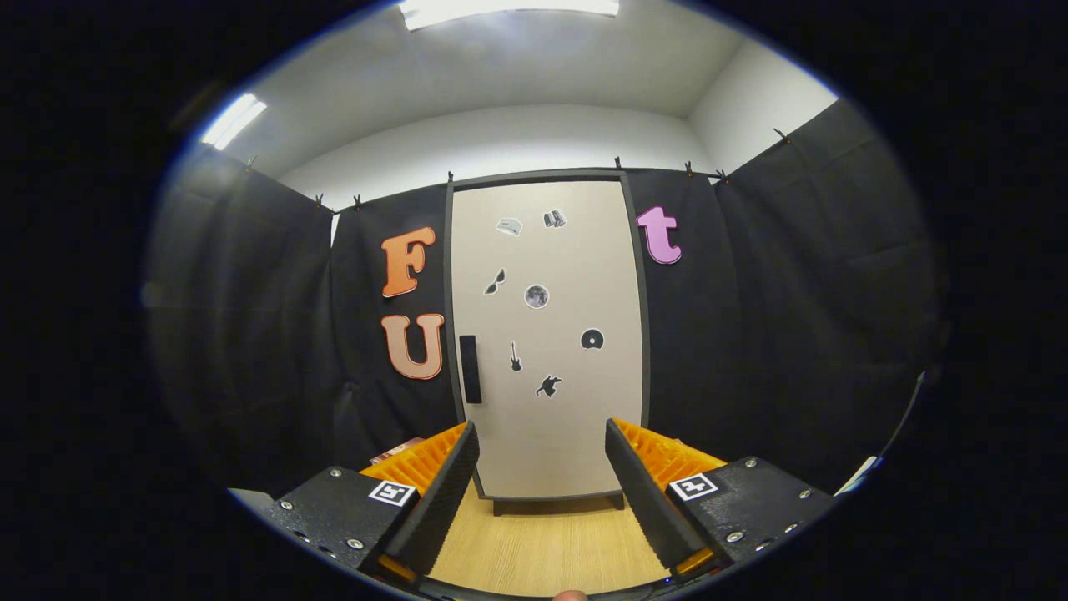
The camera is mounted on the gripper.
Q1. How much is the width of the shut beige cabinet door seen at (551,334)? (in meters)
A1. 0.357 meters.

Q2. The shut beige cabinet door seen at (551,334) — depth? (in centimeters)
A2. 48.8 centimeters.

